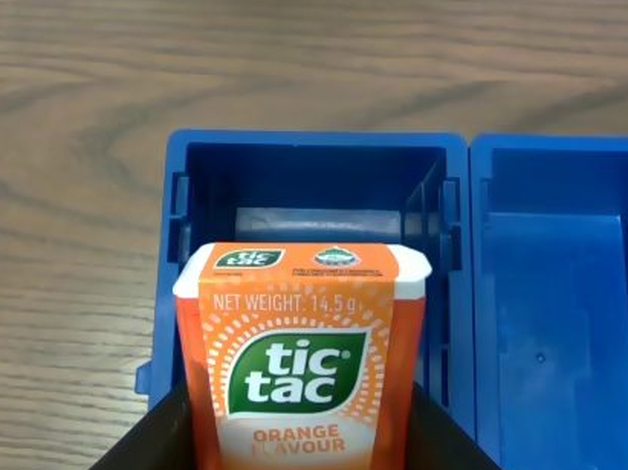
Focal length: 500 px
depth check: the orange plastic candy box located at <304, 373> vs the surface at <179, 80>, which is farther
The surface at <179, 80>

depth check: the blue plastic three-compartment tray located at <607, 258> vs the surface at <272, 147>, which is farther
The blue plastic three-compartment tray located at <607, 258>

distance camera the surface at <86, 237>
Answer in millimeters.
~243 mm

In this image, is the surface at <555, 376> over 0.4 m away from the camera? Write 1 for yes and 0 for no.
0

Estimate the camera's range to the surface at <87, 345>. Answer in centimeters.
~23.3 cm

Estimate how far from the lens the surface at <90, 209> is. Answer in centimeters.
~24.5 cm

